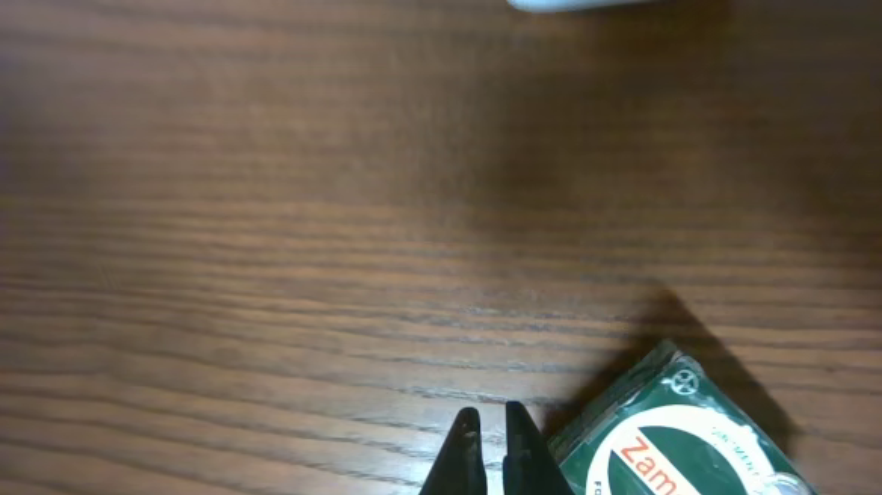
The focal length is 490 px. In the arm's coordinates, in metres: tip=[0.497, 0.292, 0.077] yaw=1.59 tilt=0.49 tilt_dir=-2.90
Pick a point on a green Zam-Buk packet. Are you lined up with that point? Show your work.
Green Zam-Buk packet: at (680, 474)
Spot straight below the gripper: (505, 378)
Error right in the picture ~ 0.053 m
Error up in the picture ~ -0.022 m
Picture right, in the arm's axes = (cos(yaw), sin(yaw)) = (cos(1.59), sin(1.59)) = (-0.019, 1.000)
Picture up, in the arm's axes = (-sin(yaw), cos(yaw)) = (-1.000, -0.019)
Move = error right * picture right + error up * picture up = 0.053 * (-0.019, 1.000) + (-0.022) * (-1.000, -0.019) = (0.021, 0.053) m
Goal = tip + move = (0.497, 0.292) + (0.021, 0.053) = (0.518, 0.345) m
Distance to move = sqrt(0.021**2 + 0.053**2) = 0.057 m
Lined up (within 0.02 m)? 0.057 >= 0.02, so no
